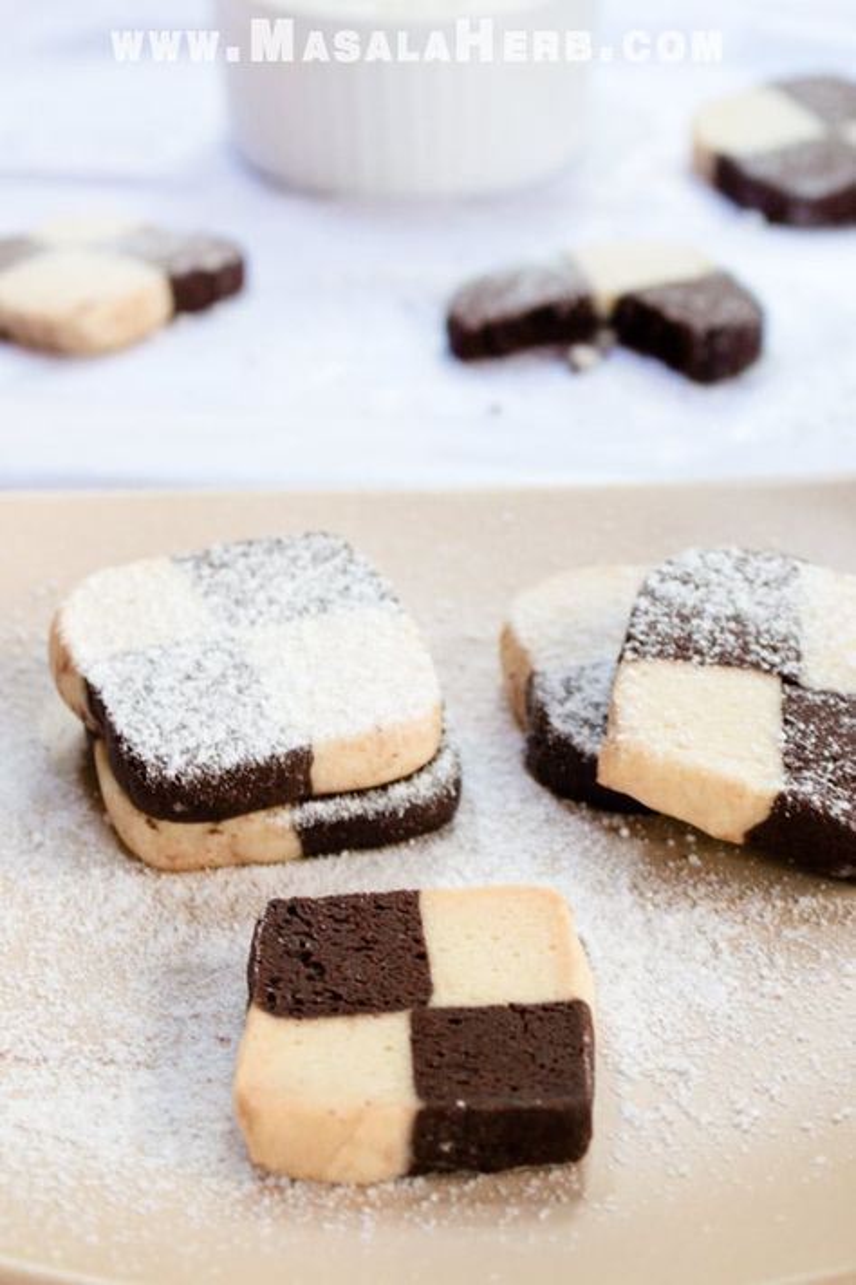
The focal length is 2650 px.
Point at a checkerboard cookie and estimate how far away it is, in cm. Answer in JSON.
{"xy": [246, 678], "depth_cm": 34.5}
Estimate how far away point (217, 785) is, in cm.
33.3
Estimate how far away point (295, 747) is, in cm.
33.5
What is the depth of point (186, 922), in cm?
33.7
